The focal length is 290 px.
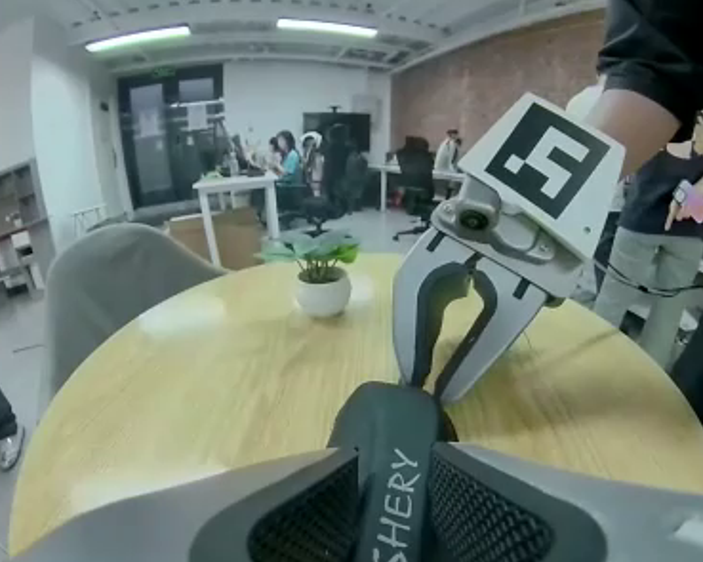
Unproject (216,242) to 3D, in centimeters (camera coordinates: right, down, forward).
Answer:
(-111.8, -32.0, 233.0)

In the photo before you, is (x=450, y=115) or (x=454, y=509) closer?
(x=454, y=509)

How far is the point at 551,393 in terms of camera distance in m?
0.184

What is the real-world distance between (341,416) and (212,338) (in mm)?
203

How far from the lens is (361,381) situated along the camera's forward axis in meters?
0.222

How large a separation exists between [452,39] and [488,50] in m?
0.813

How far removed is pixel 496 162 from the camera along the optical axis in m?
0.146

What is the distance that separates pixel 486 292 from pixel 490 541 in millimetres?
146

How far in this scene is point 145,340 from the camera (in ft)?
0.949

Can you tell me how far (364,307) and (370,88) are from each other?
20.494 ft

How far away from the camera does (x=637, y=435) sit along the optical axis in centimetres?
13.0

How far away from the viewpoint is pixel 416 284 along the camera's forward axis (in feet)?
0.618

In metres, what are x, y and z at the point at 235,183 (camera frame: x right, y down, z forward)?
(-0.868, -0.720, 2.076)

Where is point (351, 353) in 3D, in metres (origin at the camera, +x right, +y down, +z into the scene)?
(-0.001, 0.065, 0.256)

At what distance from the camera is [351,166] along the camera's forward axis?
259.4 cm

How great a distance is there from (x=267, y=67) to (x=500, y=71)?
3859 mm

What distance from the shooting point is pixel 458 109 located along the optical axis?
367.7cm

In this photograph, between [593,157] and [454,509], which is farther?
[593,157]

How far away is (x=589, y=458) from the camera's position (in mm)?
128

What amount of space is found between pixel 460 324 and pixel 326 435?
18.3cm

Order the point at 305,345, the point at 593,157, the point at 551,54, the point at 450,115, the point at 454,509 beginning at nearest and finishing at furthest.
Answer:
the point at 454,509 < the point at 593,157 < the point at 305,345 < the point at 551,54 < the point at 450,115

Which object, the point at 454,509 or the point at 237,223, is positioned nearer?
the point at 454,509

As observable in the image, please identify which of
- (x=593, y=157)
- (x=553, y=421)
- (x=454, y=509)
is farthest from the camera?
(x=553, y=421)
